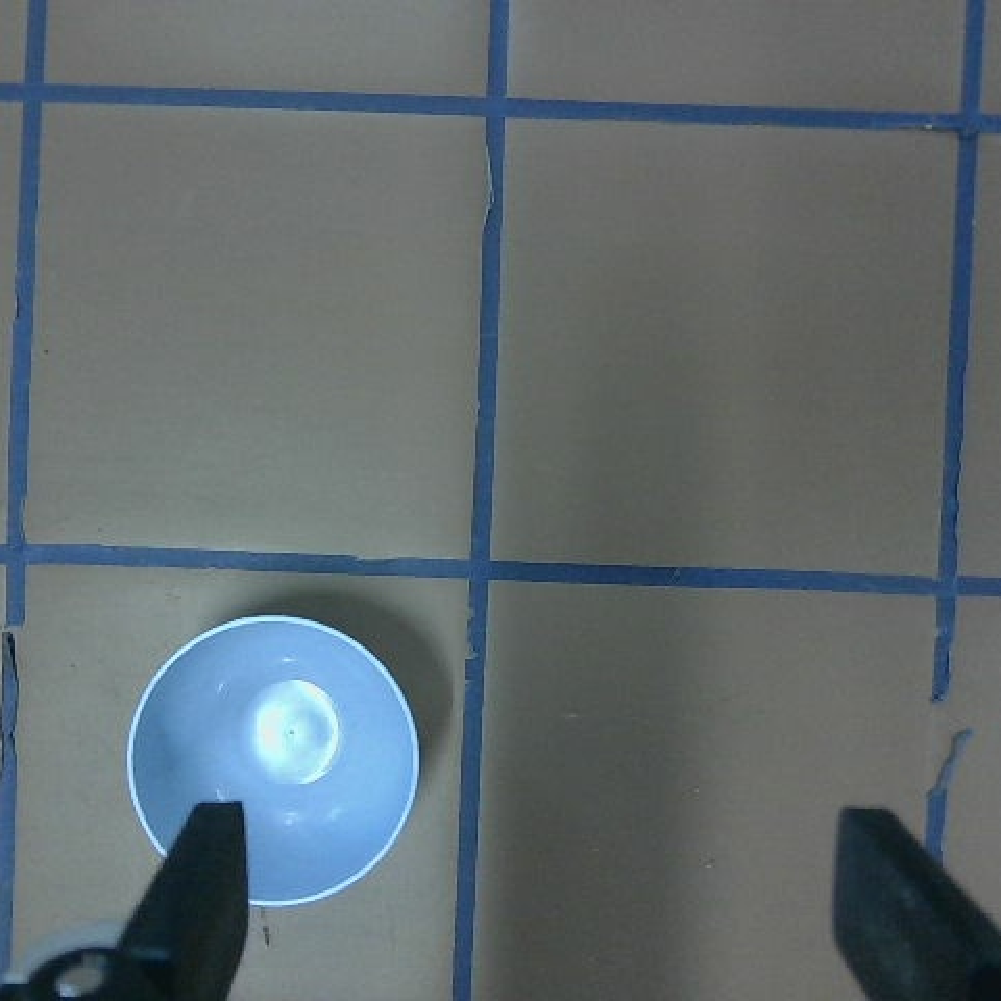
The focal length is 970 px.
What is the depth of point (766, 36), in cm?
49.7
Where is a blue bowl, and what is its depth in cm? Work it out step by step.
Pixel: (272, 714)
Opposite edges: (148, 686), (402, 825)
Apparent size = √((402 − 148)² + (825 − 686)²) = 290 px
Physical size ≈ 13.7 cm
Depth = focal length × physical size ÷ apparent size = 970 × 13.7 ÷ 290 = 45.8 cm
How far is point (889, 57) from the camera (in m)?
0.496
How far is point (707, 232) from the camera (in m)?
0.499
